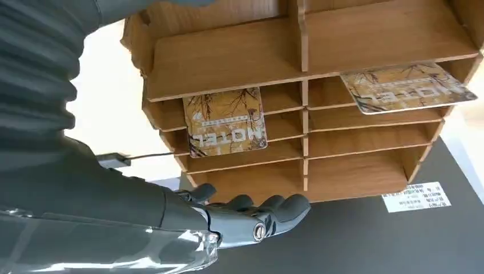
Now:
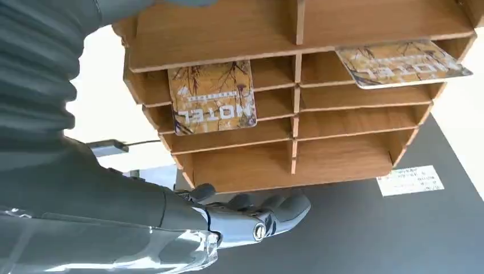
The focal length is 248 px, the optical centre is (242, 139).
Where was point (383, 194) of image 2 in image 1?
[389, 211]
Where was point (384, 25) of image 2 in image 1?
[387, 50]
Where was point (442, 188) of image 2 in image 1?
[449, 204]
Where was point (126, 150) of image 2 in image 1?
[128, 164]
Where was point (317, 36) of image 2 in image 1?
[322, 61]
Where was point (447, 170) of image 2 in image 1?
[454, 186]
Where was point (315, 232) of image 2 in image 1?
[322, 249]
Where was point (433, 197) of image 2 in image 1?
[441, 214]
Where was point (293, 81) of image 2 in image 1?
[300, 105]
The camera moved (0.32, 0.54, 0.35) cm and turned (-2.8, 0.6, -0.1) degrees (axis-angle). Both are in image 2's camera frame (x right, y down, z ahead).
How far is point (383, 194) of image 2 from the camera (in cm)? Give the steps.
In image 1: (389, 211)
Lens distortion: small
Without the rotation = (389, 211) rotated by (2.8, -0.6, 0.1) degrees = (384, 198)
Disparity in y = 198 - 194 = 4 px, too small to triangulate
Depth by eye ≈ 28.3 cm
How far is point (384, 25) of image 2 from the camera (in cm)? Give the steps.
In image 1: (387, 50)
Lens distortion: small
Without the rotation = (387, 50) rotated by (2.8, -0.6, 0.1) degrees = (386, 37)
Disparity in y = 37 - 25 = 12 px
Pixels from centre = 37 - 139 = -102 px
Depth = (focal length × move down - pixels from centre × move ahead) / disparity = (248 × 0.54 - (-102) × 0.35) / 12 = (133.92 - (-35.7)) / 12 = 169.62 / 12 = 14.1 cm
